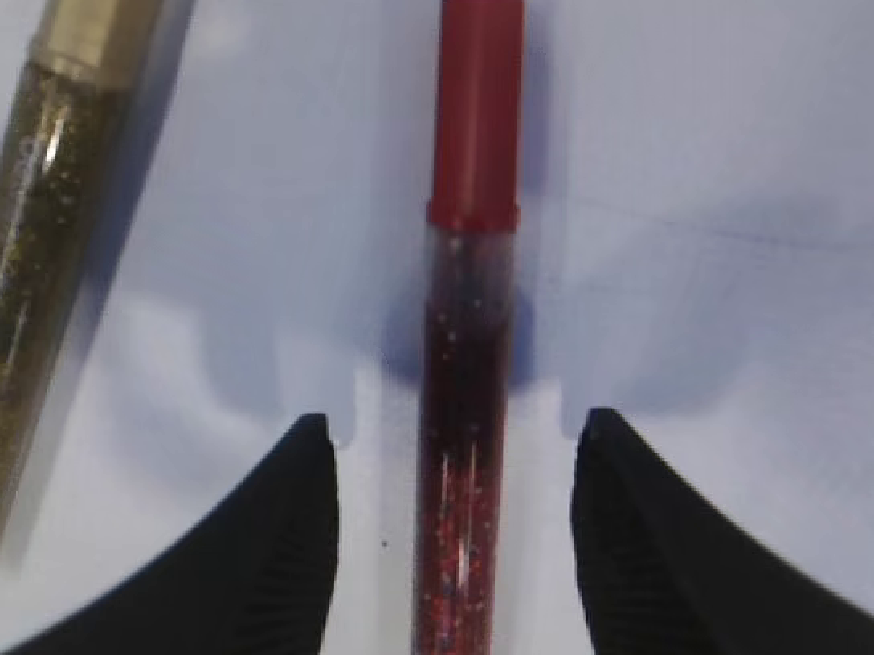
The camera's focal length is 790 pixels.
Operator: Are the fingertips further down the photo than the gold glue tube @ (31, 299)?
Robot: yes
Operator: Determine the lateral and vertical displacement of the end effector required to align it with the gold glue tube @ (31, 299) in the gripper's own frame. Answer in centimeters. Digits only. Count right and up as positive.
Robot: (-6.2, 2.0)
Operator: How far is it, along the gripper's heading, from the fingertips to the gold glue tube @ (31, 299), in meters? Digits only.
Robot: 0.007
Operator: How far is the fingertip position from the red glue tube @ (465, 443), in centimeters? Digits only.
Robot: 0.3
